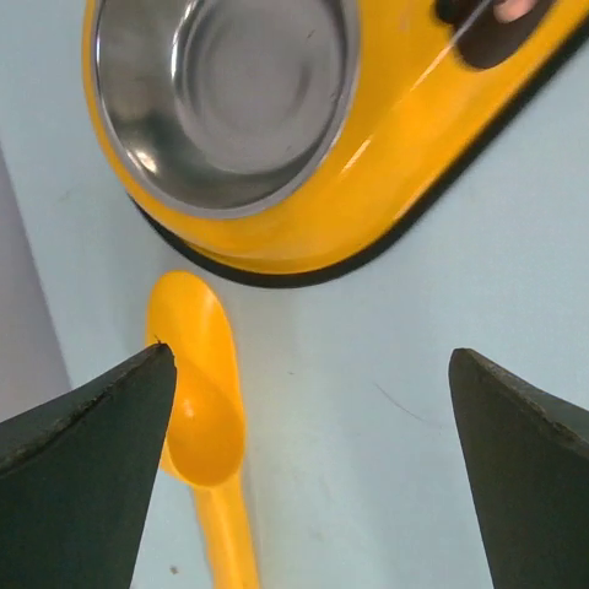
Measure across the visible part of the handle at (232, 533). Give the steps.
Physical size ≈ 2.6 cm
Edges: (205, 540), (249, 530)
Size in the image = √((249 - 205)² + (540 - 530)²) = 45 px
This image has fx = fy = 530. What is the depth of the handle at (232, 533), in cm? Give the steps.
Depth = focal length · physical size / size in the image = 530 · 2.6 / 45 = 30.6 cm
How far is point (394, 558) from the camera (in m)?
0.293
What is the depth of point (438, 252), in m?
0.250
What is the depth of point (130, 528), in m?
0.117
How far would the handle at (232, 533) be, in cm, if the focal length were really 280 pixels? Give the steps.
Depth = focal length · physical size / size in the image = 280 · 2.6 / 45 = 16.2 cm
